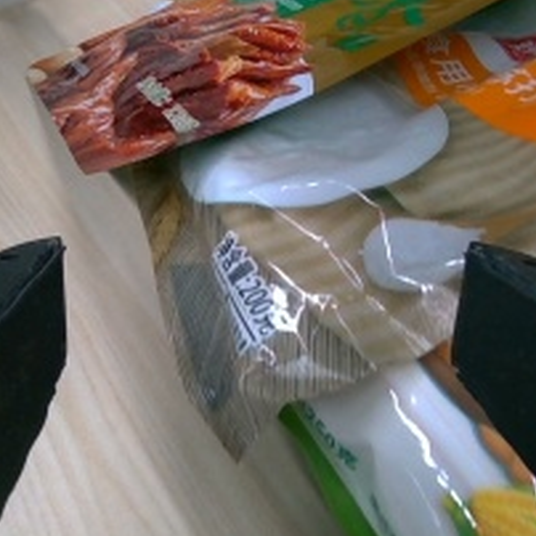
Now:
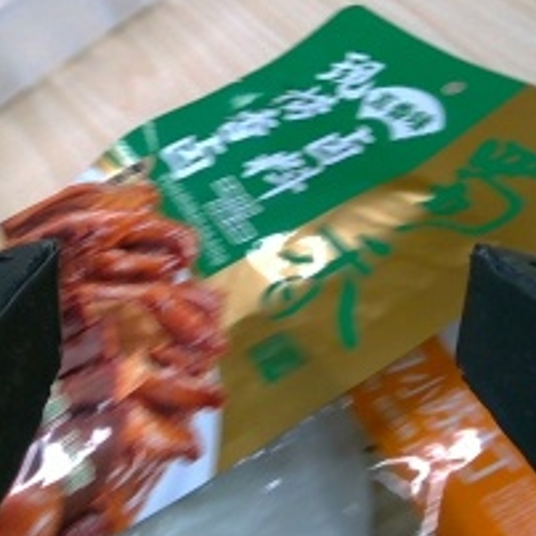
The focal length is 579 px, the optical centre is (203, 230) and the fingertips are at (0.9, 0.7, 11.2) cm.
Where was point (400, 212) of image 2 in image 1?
out of view
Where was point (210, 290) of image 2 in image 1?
[291, 23]
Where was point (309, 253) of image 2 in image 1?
out of view
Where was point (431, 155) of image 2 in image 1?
out of view
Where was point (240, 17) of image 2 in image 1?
out of view
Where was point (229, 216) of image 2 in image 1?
out of view
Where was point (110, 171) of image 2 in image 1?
out of view
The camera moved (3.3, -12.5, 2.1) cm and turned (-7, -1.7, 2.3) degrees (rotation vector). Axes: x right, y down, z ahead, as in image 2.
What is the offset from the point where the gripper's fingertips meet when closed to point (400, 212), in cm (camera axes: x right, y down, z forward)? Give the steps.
Match in image 1: out of view, so can't triangulate
Depth by eye ≈ 18.4 cm
Right of the camera = (x - centre x) × depth / focal length = (400 - 203) × 18.4 / 579 = 6.3 cm
Down from the camera = (y - centre y) × depth / focal length = (212 - 230) × 18.4 / 579 = -0.6 cm
Offset = (right, down, depth) - fingertips = (6.3, -0.6, 18.4) - (0.9, 0.7, 11.2) = (5.4, -1.3, 7.2) cm
Between the fingers? no
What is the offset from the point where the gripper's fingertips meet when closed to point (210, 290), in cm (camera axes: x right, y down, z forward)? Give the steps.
Match in image 1: (291, 23)
Lens distortion: small
Corrected for the turn = (291, 23) rotated by (7, 1.7, -2.3) degrees = (304, -66)
Parallax in y = -66 - 290 = -356 px
Pixels from centre = -66 - 230 = -296 px
Depth = (focal length × move down - pixels from centre × move ahead) / parallax = (579 × (-12.5) - (-296) × 2.1) / (-356) = (-7237.5 - (-621.6)) / (-356) = -6615.9 / (-356) = 18.6 cm
Right of the camera = (x - centre x) × depth / focal length = (210 - 203) × 18.6 / 579 = 0.2 cm
Down from the camera = (y - centre y) × depth / focal length = (290 - 230) × 18.6 / 579 = 1.9 cm
Offset = (right, down, depth) - fingertips = (0.2, 1.9, 18.6) - (0.9, 0.7, 11.2) = (-0.7, 1.2, 7.4) cm
Between the fingers? no
